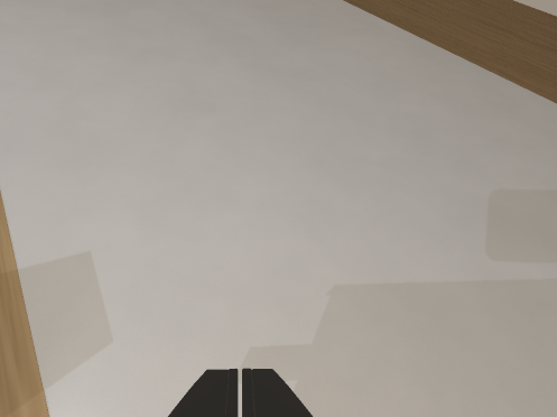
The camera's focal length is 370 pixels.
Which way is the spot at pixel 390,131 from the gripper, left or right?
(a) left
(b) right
b
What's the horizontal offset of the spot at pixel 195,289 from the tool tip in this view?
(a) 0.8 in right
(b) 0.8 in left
b
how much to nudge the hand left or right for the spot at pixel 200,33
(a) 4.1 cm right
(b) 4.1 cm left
b
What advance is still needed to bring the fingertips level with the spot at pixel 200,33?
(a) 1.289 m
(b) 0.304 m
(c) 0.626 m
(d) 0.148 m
b
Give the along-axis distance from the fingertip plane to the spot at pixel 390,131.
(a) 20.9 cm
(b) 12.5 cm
a
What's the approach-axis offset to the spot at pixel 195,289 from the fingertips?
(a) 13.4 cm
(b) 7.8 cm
b
